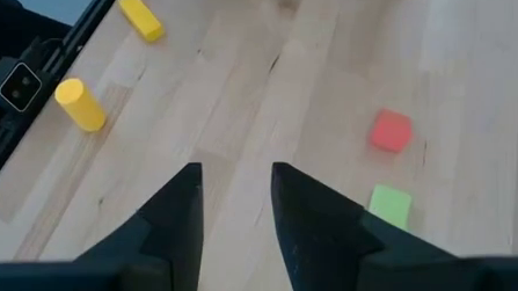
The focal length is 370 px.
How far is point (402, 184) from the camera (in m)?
0.340
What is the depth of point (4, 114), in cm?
46.2
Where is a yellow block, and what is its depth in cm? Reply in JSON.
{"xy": [136, 11], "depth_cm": 47.1}
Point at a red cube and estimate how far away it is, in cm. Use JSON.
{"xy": [391, 132], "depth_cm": 34.8}
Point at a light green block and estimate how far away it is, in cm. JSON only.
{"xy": [391, 201], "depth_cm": 32.5}
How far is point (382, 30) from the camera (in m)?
0.427
